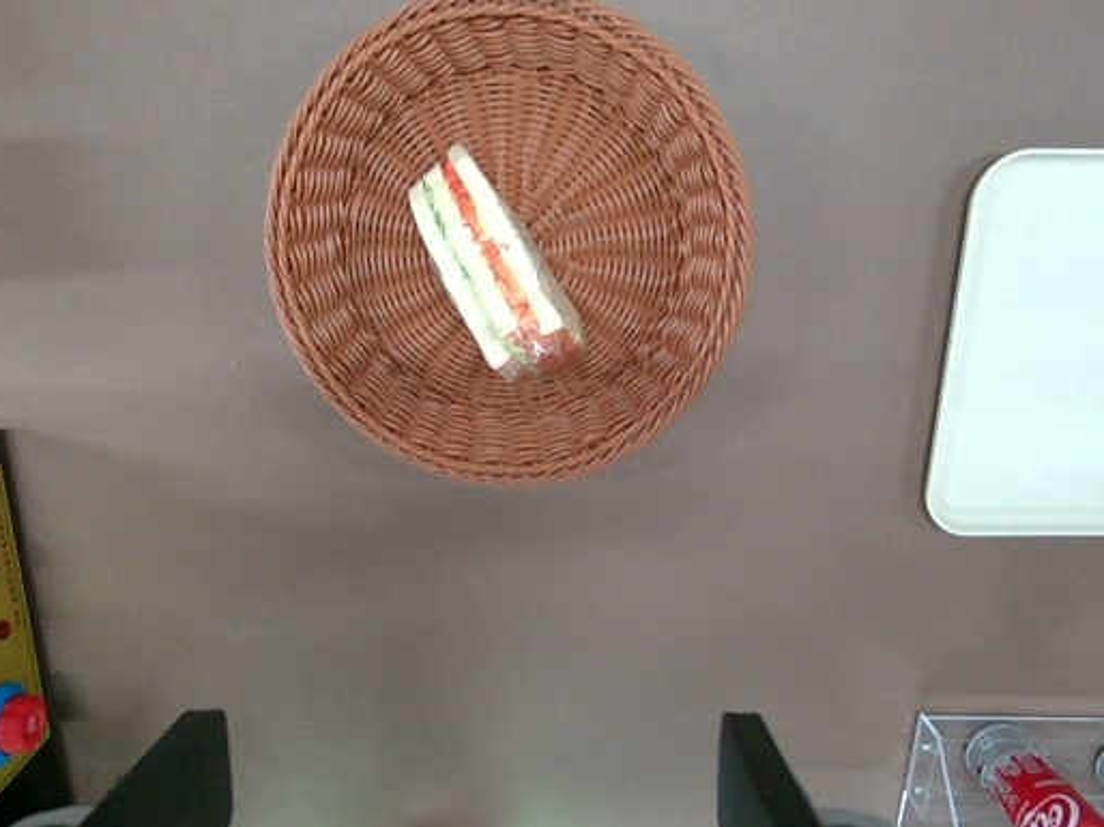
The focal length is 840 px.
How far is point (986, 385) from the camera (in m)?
0.577
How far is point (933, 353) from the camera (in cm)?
57.2
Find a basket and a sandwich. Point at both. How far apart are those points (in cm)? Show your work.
Basket: pixel (357, 353), depth ≈ 54.9 cm
Sandwich: pixel (495, 265), depth ≈ 46.3 cm
Gap in the image plane ≈ 10.3 cm
Depth gap = 54.9 − 46.3 = 8.6 cm
Straight-line distance = √(gap in the image plane² + depth gap²) = √(10.3² + 8.6²) = 13.4 cm
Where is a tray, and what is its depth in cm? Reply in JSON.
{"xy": [1083, 338], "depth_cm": 56.6}
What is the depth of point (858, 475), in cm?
60.1
